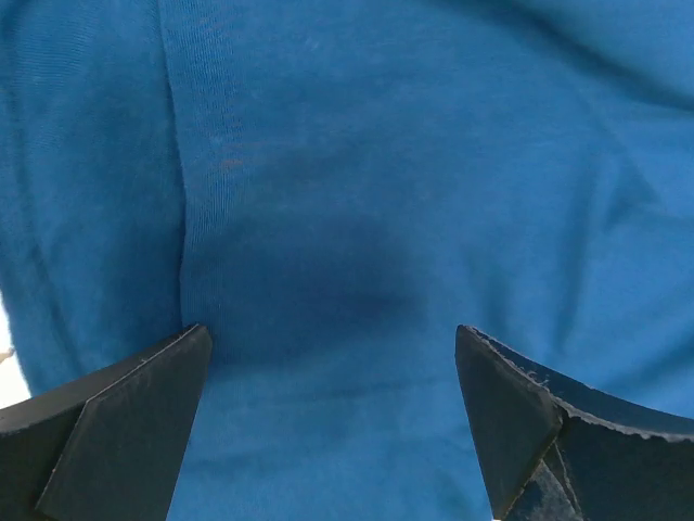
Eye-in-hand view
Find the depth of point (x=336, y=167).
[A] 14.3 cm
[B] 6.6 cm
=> A
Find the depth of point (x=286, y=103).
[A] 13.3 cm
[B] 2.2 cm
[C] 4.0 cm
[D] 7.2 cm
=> A
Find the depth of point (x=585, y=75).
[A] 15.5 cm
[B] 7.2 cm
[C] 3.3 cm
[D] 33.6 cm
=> A
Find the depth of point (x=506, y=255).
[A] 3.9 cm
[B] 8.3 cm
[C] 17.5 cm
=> C
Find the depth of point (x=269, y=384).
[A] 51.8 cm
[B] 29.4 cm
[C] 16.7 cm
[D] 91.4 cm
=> C
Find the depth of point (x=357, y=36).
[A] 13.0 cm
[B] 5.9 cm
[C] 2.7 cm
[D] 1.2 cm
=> A
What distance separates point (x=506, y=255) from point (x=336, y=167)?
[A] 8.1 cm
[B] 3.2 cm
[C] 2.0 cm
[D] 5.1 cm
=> A
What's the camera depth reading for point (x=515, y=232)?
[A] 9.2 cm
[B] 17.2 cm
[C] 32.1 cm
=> B
